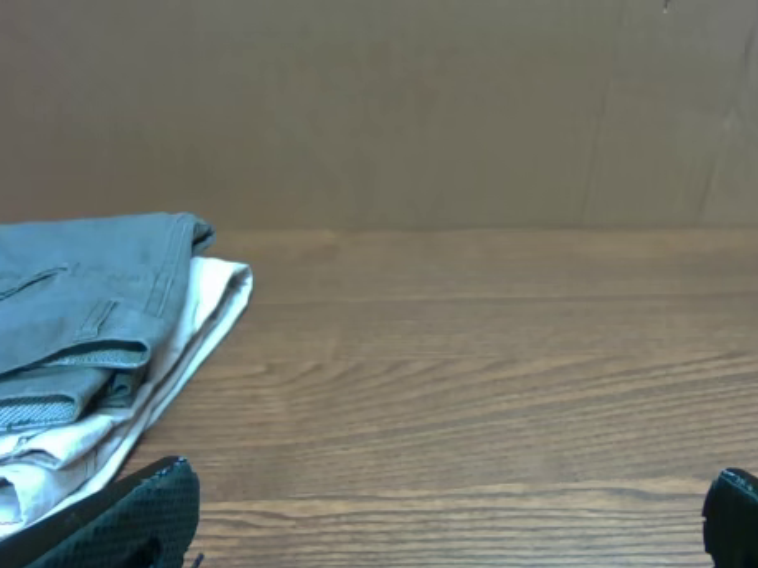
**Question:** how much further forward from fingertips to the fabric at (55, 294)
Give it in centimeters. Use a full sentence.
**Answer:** In the gripper's forward direction, the gap from the tips to the fabric at (55, 294) measures 22 centimetres.

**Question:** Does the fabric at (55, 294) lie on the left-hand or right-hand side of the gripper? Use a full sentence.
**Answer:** With respect to the fingers, the fabric at (55, 294) is located on the left.

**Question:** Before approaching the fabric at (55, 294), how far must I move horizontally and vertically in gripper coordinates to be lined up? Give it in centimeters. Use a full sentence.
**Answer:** To line the gripper up with the fabric at (55, 294) in its own frame, it should move 24 centimetres to the left and 7 centimetres down.

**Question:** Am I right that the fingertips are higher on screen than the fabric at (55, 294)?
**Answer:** No.

